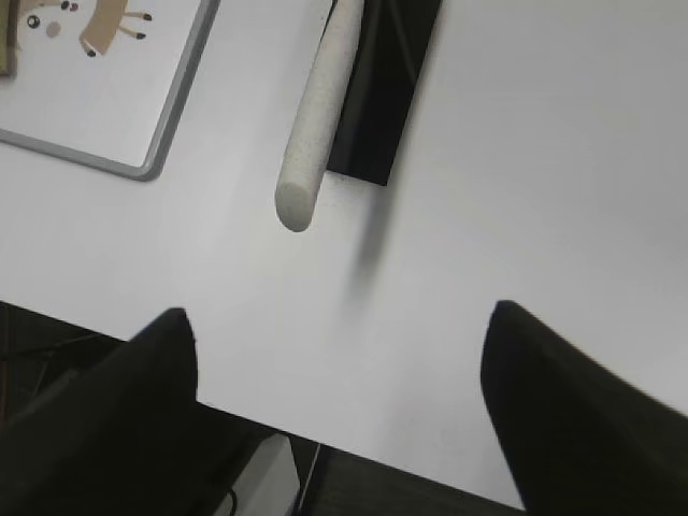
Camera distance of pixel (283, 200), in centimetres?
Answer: 24.0 cm
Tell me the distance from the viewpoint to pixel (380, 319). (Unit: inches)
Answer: 14.8 in
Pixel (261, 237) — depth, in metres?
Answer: 0.384 m
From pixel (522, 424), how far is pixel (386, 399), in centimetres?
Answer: 28.3 cm
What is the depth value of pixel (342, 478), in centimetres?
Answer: 98.4 cm
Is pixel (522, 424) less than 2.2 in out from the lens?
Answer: no
